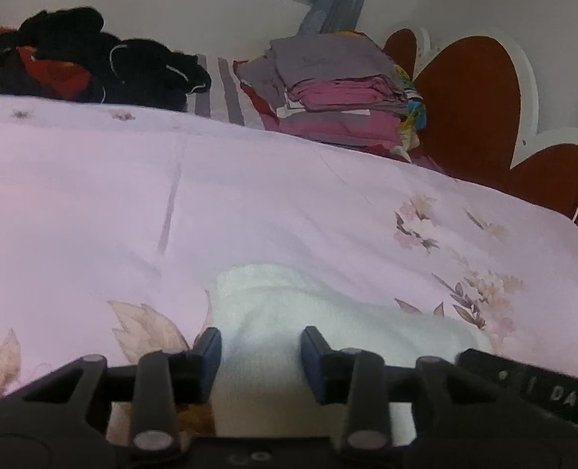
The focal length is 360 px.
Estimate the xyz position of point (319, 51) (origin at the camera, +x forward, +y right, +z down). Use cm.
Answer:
(134.3, 13.3, -74.5)

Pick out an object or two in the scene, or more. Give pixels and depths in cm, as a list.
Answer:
- red-and-white scalloped headboard (465, 96): 120.0 cm

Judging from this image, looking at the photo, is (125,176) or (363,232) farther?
(363,232)

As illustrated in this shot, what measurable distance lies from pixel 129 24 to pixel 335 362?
1802 mm

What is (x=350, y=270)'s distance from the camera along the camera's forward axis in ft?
0.892

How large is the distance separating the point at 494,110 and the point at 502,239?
0.902 meters

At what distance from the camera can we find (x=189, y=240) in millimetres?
231

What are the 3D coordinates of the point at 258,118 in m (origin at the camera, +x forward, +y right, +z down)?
(1.121, -0.093, -0.371)

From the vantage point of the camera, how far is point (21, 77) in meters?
0.708

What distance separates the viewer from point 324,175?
0.358 meters

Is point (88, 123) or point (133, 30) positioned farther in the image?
point (133, 30)

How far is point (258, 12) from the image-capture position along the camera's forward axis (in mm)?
1521

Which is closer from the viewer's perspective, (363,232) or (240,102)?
(363,232)

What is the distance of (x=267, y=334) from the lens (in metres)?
0.158

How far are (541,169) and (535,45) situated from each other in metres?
0.505

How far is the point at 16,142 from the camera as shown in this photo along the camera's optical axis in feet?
0.769

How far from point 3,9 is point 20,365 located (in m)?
1.928

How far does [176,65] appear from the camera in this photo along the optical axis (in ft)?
3.318
